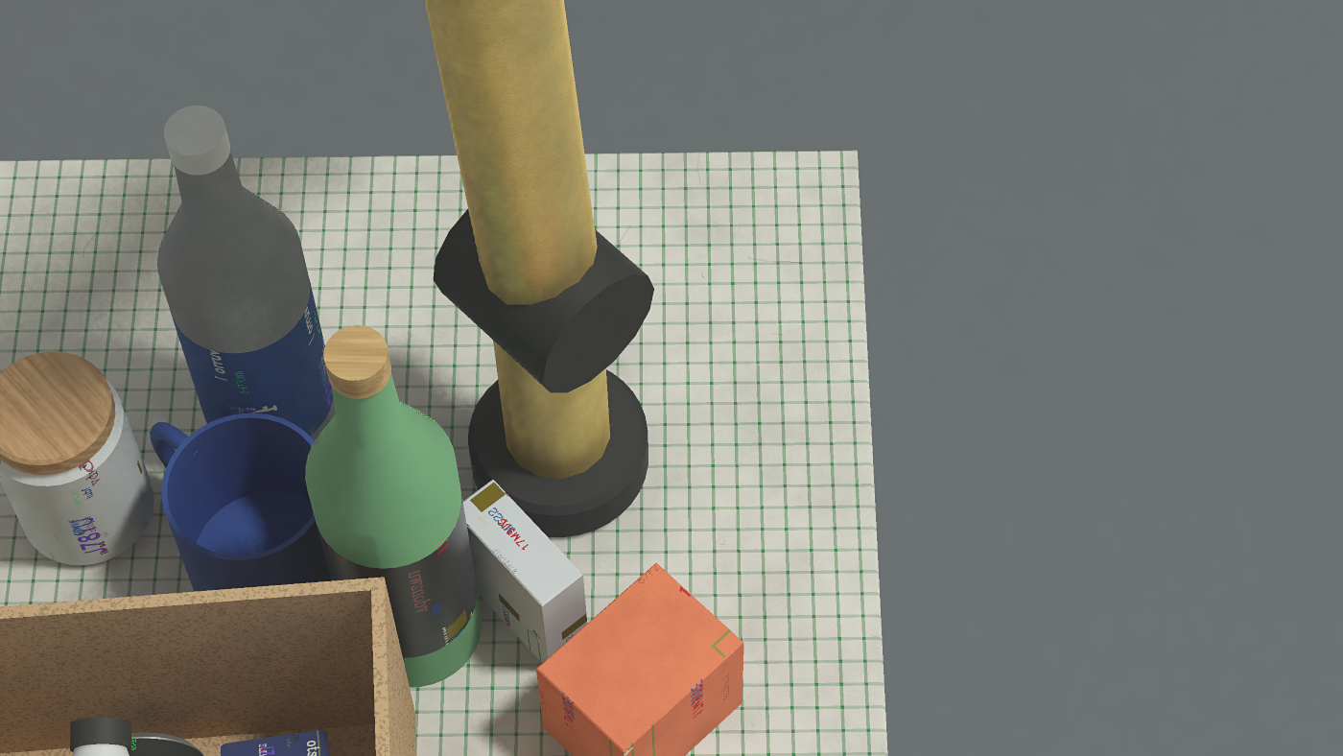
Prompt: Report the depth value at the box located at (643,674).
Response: Around 4.7 ft

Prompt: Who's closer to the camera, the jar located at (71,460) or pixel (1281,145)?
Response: The jar located at (71,460)

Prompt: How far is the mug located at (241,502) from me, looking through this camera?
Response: Around 5.2 ft

